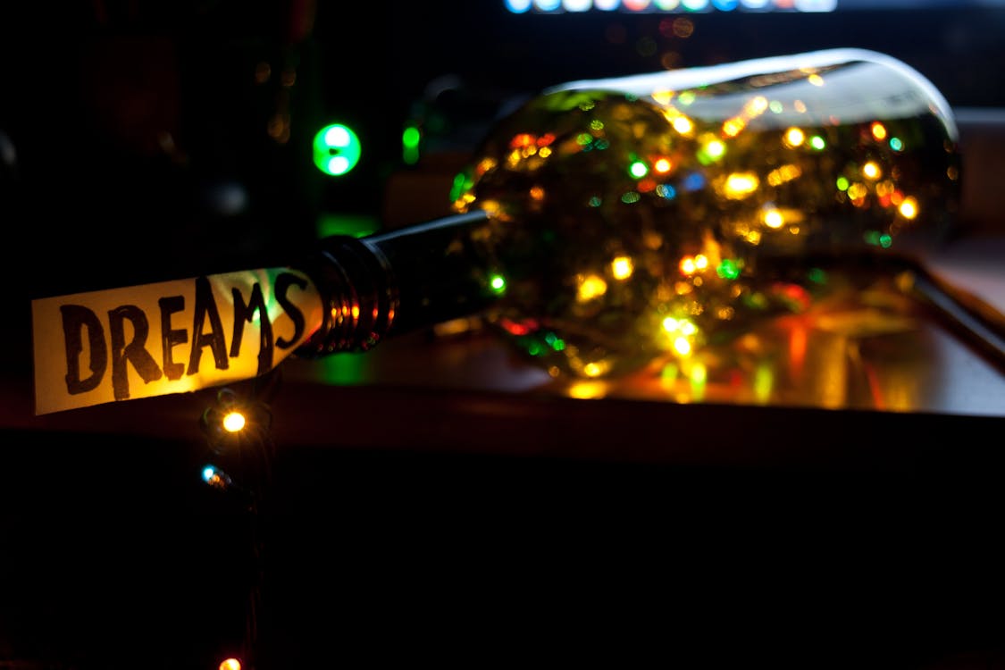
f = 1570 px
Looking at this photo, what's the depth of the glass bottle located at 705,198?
roughly 0.470 m
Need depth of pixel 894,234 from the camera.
roughly 0.527 m
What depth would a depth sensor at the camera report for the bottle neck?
roughly 0.374 m
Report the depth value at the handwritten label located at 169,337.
roughly 0.331 m
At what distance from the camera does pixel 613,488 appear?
roughly 0.440 m
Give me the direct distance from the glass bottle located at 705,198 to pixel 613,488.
roughly 0.094 m
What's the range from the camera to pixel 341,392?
roughly 0.427 m
